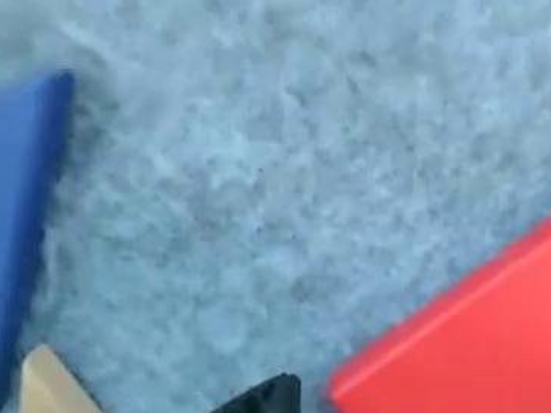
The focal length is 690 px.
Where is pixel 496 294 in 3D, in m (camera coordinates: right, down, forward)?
(0.034, 0.013, 0.103)

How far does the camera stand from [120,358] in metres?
0.127

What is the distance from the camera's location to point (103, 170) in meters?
0.118

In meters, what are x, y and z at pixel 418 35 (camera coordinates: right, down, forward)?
(0.022, -0.026, 0.105)

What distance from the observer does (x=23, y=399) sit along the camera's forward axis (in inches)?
4.82

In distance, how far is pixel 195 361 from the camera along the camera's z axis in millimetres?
124

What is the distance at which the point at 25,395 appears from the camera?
0.122 m

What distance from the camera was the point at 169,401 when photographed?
0.127 m

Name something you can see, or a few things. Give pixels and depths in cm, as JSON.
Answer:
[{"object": "red triangle", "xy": [525, 373], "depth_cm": 10.6}]

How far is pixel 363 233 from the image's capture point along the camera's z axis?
11.3 cm

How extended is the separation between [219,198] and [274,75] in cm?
2.2

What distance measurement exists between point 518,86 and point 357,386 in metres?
0.053

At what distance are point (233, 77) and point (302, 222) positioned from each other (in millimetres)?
25

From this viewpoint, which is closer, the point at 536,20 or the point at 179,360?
the point at 536,20

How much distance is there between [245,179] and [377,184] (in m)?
0.022

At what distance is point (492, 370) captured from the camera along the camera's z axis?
10.6 cm
